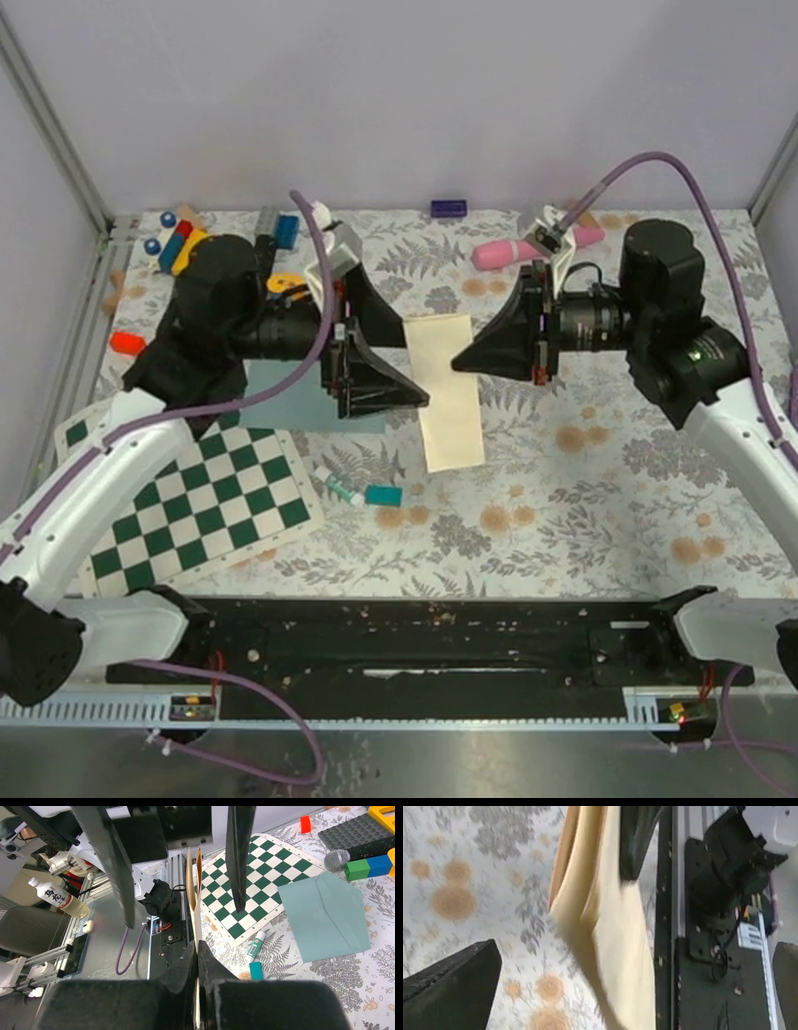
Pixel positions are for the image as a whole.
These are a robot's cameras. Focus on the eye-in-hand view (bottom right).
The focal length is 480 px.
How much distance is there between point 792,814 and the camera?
0.466 m

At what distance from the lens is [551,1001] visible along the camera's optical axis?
0.503 metres

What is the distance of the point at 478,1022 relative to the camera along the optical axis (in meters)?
0.133

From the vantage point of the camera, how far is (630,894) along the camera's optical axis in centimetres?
17.7

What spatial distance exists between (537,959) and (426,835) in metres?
0.200

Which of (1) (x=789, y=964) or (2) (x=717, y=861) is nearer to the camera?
(1) (x=789, y=964)

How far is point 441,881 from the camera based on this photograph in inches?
21.28

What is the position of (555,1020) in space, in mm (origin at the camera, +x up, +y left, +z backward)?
(-104, 44, -494)

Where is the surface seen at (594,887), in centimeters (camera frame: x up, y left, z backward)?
(0.7, 0.1, -10.2)

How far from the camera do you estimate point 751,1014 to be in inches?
21.91

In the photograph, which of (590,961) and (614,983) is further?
(614,983)

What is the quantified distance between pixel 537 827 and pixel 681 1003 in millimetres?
287

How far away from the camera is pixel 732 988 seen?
56.9cm

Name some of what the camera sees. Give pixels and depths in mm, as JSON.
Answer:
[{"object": "letter", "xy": [601, 900], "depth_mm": 110}]

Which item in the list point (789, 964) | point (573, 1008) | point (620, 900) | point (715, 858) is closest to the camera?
point (789, 964)

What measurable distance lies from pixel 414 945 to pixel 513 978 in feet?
0.341

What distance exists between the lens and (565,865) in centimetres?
10.5
